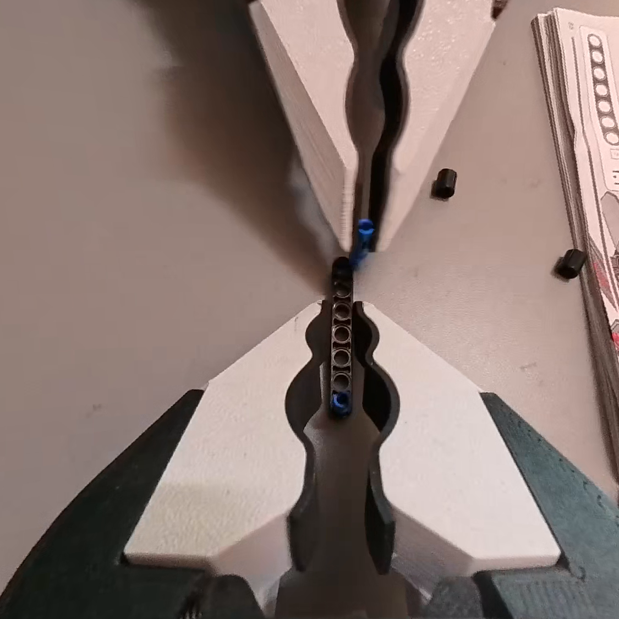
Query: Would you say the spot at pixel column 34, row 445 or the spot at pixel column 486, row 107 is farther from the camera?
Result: The spot at pixel column 486, row 107
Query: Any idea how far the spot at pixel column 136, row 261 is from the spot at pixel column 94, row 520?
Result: 11.2 cm
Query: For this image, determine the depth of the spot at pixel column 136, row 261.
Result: 16.6 cm
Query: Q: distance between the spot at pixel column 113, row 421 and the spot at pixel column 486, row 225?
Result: 14.9 cm
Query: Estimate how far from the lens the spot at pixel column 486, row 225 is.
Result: 16.7 cm
